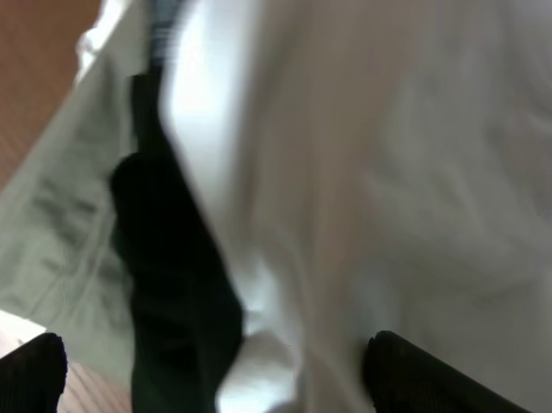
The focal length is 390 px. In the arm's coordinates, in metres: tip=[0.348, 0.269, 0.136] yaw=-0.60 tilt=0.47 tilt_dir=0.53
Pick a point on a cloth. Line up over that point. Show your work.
Cloth: at (184, 304)
Going straight down, the gripper lands at: (192, 309)
Gap right in the image ≈ -0.002 m
Gap up in the image ≈ 0.001 m
Image right, in the arm's axes = (cos(yaw), sin(yaw)) = (cos(-0.60), sin(-0.60)) = (0.825, -0.565)
Image up, in the arm's axes = (-sin(yaw), cos(yaw)) = (0.565, 0.825)
Move = gap right * image right + gap up * image up = -0.002 * (0.825, -0.565) + 0.001 * (0.565, 0.825) = (-0.001, 0.002) m
New position = tip + move = (0.348, 0.269) + (-0.001, 0.002) = (0.347, 0.271) m
Length of the move = sqrt((-0.001)^2 + 0.002^2) = 0.002 m
Lined up before the move (within 0.02 m)? 0.002 < 0.02, so yes
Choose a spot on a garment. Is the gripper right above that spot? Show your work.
Garment: at (43, 273)
Going straight down, the gripper lands at: (192, 309)
Gap right in the image ≈ -0.057 m
Gap up in the image ≈ 0.006 m
Image right, in the arm's axes = (cos(yaw), sin(yaw)) = (cos(-0.60), sin(-0.60)) = (0.825, -0.565)
Image up, in the arm's axes = (-sin(yaw), cos(yaw)) = (0.565, 0.825)
Move = gap right * image right + gap up * image up = -0.057 * (0.825, -0.565) + 0.006 * (0.565, 0.825) = (-0.044, 0.037) m
New position = tip + move = (0.348, 0.269) + (-0.044, 0.037) = (0.304, 0.306) m
Length of the move = sqrt((-0.044)^2 + 0.037^2) = 0.057 m
Lined up (within 0.02 m)? 0.057 >= 0.02, so no
